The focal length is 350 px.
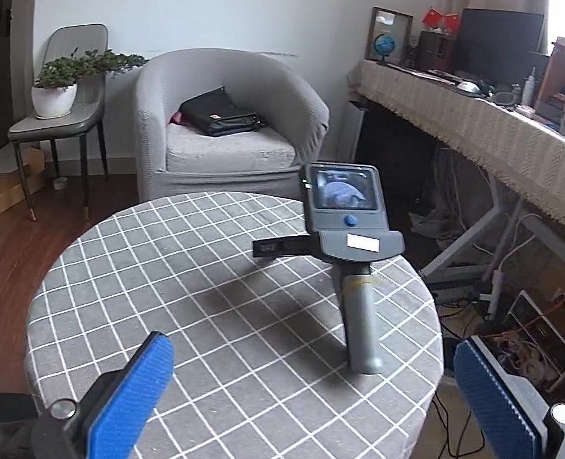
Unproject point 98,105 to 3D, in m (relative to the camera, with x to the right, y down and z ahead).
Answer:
(-0.821, -0.545, 1.346)

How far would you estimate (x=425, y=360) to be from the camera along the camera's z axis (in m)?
0.325

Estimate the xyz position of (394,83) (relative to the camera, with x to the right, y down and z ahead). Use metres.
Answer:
(0.460, -0.618, 1.347)

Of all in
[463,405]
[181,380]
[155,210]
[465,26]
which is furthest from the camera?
[465,26]

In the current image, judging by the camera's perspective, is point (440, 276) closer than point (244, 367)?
No

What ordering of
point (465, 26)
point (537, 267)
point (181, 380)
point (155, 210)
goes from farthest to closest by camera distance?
point (465, 26), point (537, 267), point (155, 210), point (181, 380)

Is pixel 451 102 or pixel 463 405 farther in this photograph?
pixel 451 102

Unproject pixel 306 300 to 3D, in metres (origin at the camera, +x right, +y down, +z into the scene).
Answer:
(0.026, 0.080, 0.393)

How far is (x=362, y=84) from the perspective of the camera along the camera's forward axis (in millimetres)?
1660

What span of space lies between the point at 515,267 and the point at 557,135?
0.617m

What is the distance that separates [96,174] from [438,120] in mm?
1656

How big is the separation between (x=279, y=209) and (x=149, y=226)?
205 millimetres

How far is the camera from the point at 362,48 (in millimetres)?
1626

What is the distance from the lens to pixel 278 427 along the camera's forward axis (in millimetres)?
257

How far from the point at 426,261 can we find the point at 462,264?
0.499 feet

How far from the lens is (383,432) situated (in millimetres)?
255

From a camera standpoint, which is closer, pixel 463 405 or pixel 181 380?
pixel 181 380

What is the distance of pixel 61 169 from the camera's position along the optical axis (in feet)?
5.390

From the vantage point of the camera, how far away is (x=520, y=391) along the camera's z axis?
0.223ft

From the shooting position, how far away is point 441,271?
1.243 meters

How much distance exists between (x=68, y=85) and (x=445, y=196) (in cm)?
181.3

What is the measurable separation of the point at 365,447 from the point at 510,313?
1.046m

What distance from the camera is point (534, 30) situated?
95.5cm
